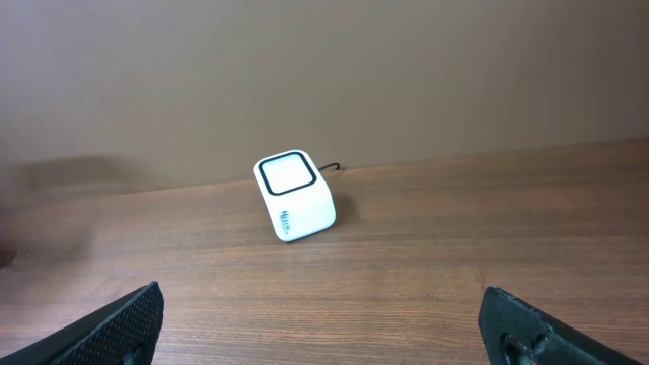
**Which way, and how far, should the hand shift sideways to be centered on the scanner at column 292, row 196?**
left 4.1 centimeters

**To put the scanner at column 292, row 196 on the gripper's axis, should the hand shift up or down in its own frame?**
down

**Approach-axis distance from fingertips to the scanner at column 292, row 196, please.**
~32.6 centimeters

